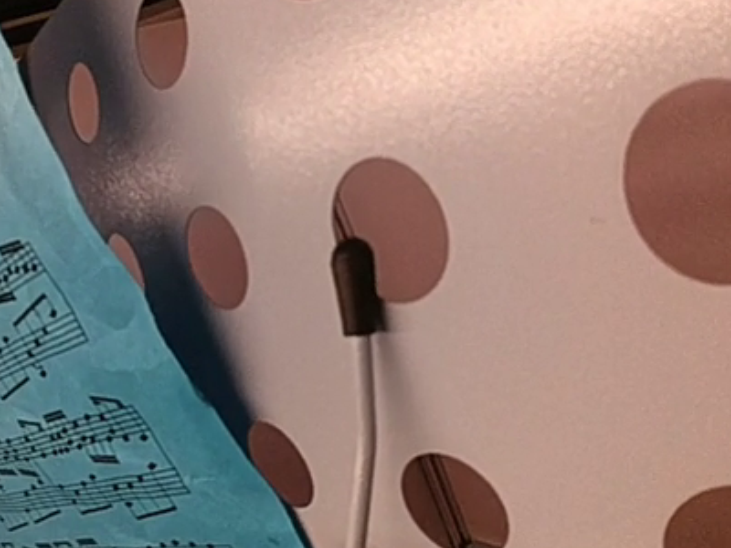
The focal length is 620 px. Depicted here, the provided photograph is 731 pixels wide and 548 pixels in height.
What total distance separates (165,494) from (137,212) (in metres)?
0.063

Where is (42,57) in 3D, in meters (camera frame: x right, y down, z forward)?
(-0.087, -0.059, 0.146)

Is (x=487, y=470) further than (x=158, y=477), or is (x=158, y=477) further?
(x=158, y=477)

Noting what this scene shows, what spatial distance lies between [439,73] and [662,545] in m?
0.064

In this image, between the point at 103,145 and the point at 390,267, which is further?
the point at 103,145

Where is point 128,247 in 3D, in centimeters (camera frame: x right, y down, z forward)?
(-5.5, -0.6, 13.7)

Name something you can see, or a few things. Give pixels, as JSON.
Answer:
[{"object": "thin white page-holder wire", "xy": [364, 411]}]

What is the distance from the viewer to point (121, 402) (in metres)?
0.120

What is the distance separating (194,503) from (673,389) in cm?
10.3

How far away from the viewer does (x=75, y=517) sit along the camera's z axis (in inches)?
5.61

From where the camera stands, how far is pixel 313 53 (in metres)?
0.083

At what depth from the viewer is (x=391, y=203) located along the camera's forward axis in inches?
3.20

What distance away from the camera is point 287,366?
108mm

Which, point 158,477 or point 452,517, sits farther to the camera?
point 158,477

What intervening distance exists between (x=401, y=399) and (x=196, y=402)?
4.7cm

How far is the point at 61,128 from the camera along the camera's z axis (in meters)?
0.148

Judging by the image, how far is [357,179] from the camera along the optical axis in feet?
0.276

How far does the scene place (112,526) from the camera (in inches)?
5.47
